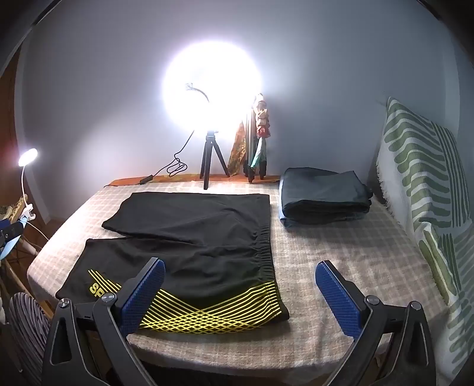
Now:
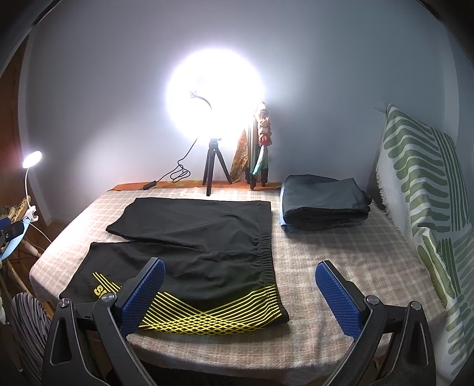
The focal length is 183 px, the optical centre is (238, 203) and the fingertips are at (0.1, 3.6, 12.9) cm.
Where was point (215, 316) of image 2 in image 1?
[213, 314]
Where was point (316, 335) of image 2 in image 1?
[317, 333]
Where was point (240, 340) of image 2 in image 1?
[239, 339]
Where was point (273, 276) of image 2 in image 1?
[273, 272]
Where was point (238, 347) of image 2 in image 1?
[236, 346]
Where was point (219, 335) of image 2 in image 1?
[216, 334]
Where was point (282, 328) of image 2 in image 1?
[282, 326]
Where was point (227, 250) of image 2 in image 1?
[225, 245]
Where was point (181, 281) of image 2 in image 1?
[178, 277]
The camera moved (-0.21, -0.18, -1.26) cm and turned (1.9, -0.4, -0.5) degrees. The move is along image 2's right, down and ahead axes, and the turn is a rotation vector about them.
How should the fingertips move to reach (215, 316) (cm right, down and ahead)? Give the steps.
Match in image 1: (213, 314)
Lens distortion: too large to triangulate
Depth ≈ 25.2 cm
Right of the camera ≈ -3.7 cm
Down from the camera ≈ 18.2 cm
Offset = (right, down, depth) − fingertips = (-3.7, 18.2, 25.2) − (0.1, 3.6, 12.9) = (-3.8, 14.6, 12.3) cm
Between the fingers? no
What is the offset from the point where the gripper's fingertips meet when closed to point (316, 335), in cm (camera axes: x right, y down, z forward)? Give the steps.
Match in image 1: (317, 333)
Lens distortion: too large to triangulate
Depth ≈ 21.6 cm
Right of the camera ≈ 12.4 cm
Down from the camera ≈ 21.1 cm
Offset = (right, down, depth) − fingertips = (12.4, 21.1, 21.6) − (0.1, 3.6, 12.9) = (12.3, 17.5, 8.7) cm
Between the fingers? no
